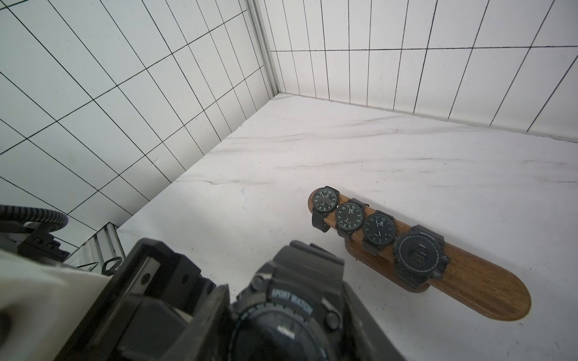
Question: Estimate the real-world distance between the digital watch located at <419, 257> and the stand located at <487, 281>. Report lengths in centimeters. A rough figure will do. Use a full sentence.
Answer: The digital watch located at <419, 257> and the stand located at <487, 281> are 6cm apart.

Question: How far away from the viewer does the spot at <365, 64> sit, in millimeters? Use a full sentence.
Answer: From where the picture was taken, the spot at <365, 64> is about 546mm away.

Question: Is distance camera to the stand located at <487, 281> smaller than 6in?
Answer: no

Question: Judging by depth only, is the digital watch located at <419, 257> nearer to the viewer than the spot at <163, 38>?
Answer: yes

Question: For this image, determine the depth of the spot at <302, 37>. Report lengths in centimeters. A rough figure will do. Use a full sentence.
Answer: The spot at <302, 37> sits 63cm from the camera.

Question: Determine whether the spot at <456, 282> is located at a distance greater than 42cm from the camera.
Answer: no

